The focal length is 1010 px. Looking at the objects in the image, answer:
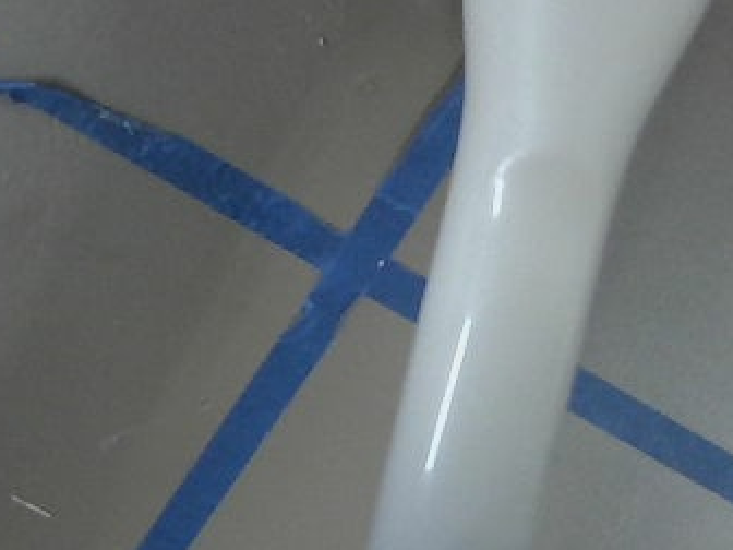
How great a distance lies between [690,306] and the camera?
8.21 inches

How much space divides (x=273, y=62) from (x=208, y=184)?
0.092ft

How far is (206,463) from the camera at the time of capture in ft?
0.739

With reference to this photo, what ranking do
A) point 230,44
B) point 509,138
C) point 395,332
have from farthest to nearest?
point 395,332, point 230,44, point 509,138

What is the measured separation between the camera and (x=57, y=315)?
0.693 feet

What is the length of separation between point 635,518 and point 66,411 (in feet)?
0.422

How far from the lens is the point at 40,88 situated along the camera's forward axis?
0.192 m

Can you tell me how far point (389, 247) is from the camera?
204 mm

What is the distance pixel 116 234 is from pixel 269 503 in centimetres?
7.1

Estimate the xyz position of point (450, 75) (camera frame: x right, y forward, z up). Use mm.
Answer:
(16, 190, 38)

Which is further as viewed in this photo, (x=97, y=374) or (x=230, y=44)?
(x=97, y=374)

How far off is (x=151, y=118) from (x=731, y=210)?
0.380ft

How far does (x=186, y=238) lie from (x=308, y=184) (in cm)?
2.8

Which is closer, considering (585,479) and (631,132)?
(631,132)

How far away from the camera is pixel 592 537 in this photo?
0.762ft

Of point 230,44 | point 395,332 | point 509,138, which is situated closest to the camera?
point 509,138

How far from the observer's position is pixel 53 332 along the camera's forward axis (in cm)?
21.3

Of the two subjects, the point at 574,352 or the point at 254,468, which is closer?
the point at 574,352

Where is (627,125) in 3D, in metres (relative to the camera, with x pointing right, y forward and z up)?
(0.036, 0.137, 0.020)

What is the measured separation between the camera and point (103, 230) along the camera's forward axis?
203 mm

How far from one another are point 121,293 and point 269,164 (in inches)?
1.66

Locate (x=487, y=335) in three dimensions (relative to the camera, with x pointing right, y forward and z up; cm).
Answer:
(1.7, 14.2, -0.8)

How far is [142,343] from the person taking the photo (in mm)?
213
